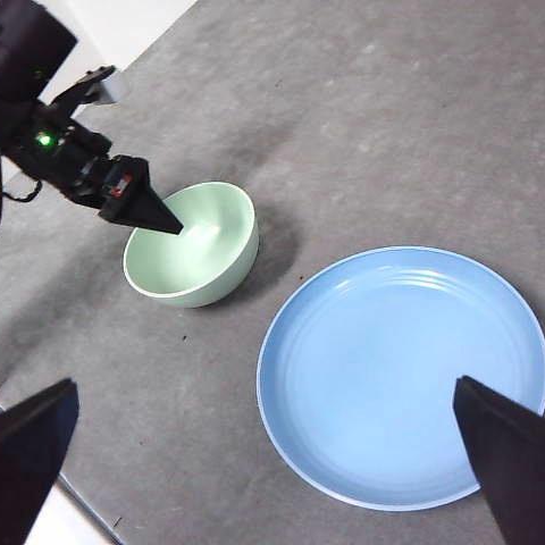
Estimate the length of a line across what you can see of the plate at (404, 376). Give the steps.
Real size: about 19.5 cm
Opposite edges: (308, 482), (489, 269)
Apparent size = sqrt((489 - 308)^2 + (482 - 269)^2) = 280 px
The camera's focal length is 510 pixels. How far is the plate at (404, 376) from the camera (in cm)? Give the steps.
Depth = focal length * real size / apparent size = 510 * 19.5 / 280 = 35.5 cm
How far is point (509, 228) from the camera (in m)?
0.414
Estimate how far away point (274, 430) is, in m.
0.360
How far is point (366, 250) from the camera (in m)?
0.455
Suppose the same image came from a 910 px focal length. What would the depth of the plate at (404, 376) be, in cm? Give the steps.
Depth = focal length * real size / apparent size = 910 * 19.5 / 280 = 63.4 cm
